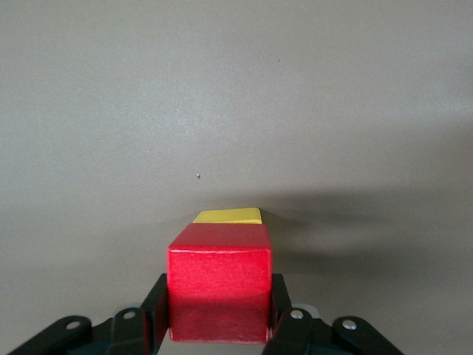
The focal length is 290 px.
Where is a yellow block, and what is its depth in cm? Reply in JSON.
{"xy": [228, 216], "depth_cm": 21.7}
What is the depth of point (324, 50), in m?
0.22
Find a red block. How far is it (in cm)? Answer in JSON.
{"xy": [217, 285], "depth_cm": 13.8}
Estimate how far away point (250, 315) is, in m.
0.14
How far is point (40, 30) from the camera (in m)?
0.23
